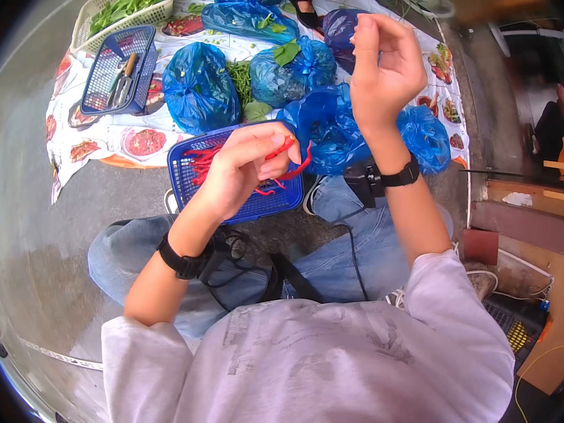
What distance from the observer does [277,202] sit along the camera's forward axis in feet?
1.97

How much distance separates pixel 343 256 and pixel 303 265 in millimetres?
103

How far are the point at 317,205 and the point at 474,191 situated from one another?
128.3 cm

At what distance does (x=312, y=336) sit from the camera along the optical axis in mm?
240

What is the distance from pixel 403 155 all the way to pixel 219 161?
215mm

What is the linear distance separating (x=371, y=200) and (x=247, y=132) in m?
0.19

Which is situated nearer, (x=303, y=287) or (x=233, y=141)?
(x=233, y=141)

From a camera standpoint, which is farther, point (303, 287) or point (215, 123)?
point (215, 123)

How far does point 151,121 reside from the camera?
620 millimetres

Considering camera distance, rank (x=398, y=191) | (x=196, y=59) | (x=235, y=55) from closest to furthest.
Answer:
(x=398, y=191) → (x=196, y=59) → (x=235, y=55)

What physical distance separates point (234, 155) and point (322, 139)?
615 millimetres

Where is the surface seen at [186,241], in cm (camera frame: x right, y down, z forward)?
(-11.4, 3.5, 24.0)

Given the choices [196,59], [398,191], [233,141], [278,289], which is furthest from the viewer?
[196,59]

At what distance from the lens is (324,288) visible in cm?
44.7

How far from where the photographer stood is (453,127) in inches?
39.10

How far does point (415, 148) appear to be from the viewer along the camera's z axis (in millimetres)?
797

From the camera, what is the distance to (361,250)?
43.8 centimetres

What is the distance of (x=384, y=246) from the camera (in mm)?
404

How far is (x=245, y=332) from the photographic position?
28.3cm

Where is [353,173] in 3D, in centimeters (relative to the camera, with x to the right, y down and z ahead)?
(8.9, -4.7, 25.9)

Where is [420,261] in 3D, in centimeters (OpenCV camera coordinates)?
(20.2, 7.3, 26.4)

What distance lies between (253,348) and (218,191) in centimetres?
18.7

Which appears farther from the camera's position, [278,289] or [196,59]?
[196,59]
